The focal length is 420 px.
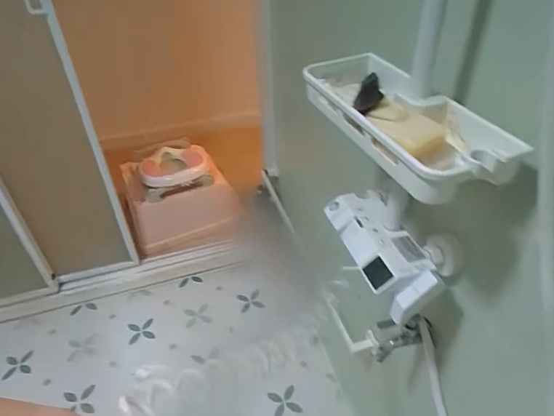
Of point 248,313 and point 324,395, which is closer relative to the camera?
point 324,395

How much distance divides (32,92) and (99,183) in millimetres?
358

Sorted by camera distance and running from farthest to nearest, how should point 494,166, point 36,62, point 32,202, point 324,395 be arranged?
point 32,202 > point 324,395 > point 36,62 > point 494,166

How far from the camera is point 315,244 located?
1.580 meters

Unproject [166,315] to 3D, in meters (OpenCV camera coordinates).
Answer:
(-0.395, 0.382, 1.483)

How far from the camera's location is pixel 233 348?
1384mm

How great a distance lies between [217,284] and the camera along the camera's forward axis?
1.546 m

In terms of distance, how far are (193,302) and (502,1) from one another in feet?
4.345

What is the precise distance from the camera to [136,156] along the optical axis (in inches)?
66.08

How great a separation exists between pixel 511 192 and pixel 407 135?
0.114 metres

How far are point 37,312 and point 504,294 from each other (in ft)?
5.022

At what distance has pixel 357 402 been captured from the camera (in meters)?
1.189

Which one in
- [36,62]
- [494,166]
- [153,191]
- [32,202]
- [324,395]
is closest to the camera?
[494,166]

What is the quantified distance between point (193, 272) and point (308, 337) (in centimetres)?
49.8

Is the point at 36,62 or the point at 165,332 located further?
the point at 165,332

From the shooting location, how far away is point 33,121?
120.9cm

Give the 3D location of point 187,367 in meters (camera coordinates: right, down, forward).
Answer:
(-0.289, 0.517, 1.350)

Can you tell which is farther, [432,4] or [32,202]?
[32,202]

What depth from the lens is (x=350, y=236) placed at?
0.615 meters

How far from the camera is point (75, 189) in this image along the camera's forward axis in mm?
1358

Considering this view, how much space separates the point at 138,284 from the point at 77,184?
432 mm

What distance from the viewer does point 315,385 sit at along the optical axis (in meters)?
1.254

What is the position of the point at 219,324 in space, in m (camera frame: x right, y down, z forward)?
(-0.199, 0.405, 1.455)
